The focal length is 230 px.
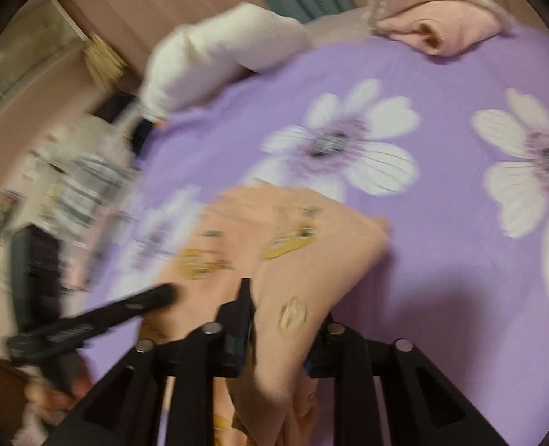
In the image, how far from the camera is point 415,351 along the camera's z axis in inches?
2.36

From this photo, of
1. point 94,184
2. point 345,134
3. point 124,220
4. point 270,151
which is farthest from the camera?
point 94,184

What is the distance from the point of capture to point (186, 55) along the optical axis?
32.6 centimetres

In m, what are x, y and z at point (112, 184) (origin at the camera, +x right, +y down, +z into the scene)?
(-0.696, -0.169, 0.775)

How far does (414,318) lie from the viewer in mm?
112

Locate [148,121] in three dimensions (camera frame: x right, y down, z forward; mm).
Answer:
(-408, -332, 595)

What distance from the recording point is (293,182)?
0.255 metres

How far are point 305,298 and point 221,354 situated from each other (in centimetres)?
3.9

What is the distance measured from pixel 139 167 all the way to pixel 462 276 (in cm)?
78.3

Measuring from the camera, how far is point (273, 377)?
6.9 cm

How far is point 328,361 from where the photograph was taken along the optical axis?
68mm

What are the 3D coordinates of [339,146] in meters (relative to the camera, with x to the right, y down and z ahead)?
(0.076, -0.091, 0.248)

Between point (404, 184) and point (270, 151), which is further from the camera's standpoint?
point (270, 151)

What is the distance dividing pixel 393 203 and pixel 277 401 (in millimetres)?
167

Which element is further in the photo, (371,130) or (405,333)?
(371,130)

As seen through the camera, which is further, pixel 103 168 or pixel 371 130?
pixel 103 168

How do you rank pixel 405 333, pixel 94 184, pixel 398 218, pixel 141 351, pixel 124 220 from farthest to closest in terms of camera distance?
pixel 94 184 > pixel 124 220 > pixel 398 218 > pixel 405 333 > pixel 141 351

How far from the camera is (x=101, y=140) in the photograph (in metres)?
0.845

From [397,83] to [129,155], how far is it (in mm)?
938

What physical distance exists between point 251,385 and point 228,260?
122 mm

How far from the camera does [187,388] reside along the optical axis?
4.7 centimetres

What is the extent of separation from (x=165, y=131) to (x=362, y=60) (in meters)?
0.486

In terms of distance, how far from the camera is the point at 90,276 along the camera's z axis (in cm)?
44.1
